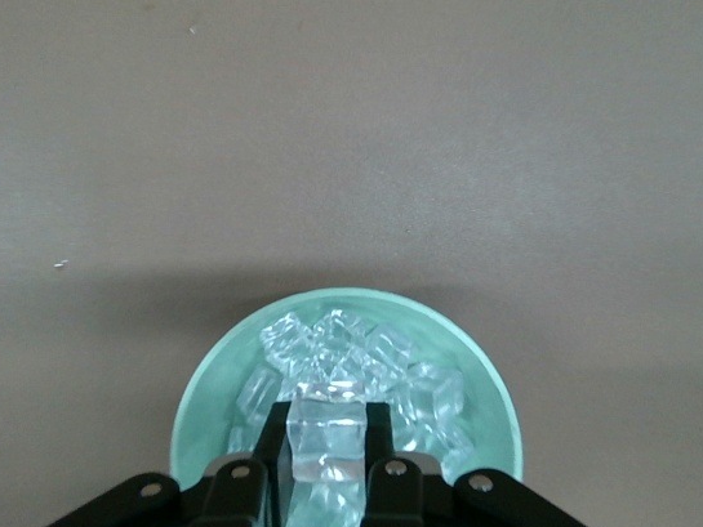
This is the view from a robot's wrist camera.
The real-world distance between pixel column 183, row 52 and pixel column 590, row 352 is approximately 244 mm.
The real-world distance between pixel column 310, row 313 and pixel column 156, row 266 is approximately 86 mm.
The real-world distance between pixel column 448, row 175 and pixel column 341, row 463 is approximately 147 mm.
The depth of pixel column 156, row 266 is 243 mm.
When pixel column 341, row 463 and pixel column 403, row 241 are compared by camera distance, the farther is pixel column 403, row 241.
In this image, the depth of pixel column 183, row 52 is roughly 237 mm.
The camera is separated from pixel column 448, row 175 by 237 mm.
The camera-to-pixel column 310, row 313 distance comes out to 209 mm.
